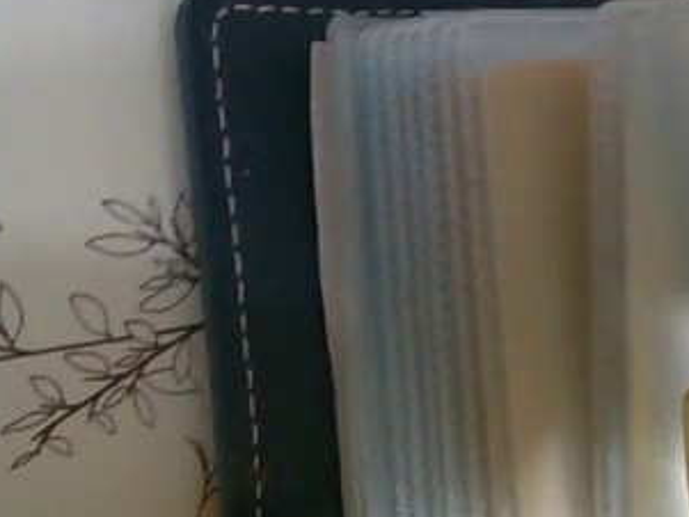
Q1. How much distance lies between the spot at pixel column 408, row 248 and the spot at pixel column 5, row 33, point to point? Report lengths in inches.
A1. They're about 1.8 in apart.

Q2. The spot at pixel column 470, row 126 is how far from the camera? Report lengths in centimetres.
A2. I'd estimate 9.3 cm.

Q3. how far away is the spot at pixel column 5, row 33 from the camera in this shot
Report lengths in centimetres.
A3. Estimated at 8.3 cm.

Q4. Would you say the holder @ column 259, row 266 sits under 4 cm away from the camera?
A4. No

